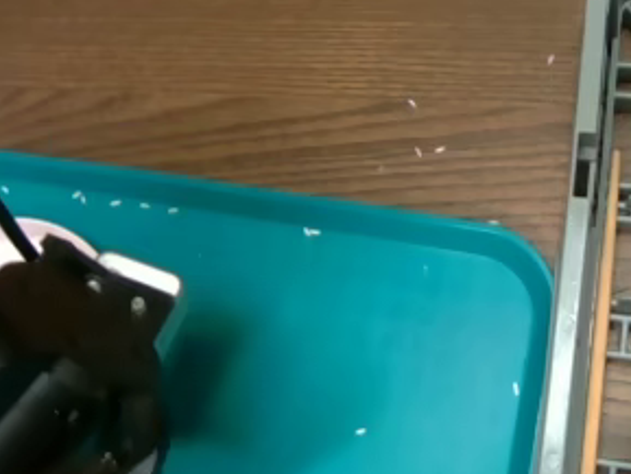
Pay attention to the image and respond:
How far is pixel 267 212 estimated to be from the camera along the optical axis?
1.428 ft

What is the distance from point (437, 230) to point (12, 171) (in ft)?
0.936

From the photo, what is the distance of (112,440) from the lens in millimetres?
226

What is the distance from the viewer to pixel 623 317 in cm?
33.7

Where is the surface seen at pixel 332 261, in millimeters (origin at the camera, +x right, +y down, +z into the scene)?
(12, 14, 415)

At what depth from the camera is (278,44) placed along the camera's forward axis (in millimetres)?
475

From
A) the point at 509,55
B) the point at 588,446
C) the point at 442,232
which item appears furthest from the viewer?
the point at 509,55

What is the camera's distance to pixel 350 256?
16.23 inches

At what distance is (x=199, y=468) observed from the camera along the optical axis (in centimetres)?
40.9

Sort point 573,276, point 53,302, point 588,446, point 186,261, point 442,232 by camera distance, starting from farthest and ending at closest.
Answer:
point 186,261 → point 442,232 → point 588,446 → point 573,276 → point 53,302

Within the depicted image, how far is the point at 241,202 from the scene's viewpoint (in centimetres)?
43.9

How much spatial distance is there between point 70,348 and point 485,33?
313 mm

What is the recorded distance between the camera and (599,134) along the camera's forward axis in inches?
11.19

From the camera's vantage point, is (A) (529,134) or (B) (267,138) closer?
(A) (529,134)

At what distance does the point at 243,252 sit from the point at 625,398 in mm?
232

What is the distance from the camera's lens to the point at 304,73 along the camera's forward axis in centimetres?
46.2

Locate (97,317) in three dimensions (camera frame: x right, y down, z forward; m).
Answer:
(-0.068, 0.026, 0.245)

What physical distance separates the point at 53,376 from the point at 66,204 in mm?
301

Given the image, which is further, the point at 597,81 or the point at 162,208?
the point at 162,208

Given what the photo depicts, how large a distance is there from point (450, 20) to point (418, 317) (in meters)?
0.189

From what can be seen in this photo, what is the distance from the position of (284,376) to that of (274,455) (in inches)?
1.66

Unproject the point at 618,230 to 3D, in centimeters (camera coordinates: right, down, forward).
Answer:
(16.3, -0.4, 36.0)
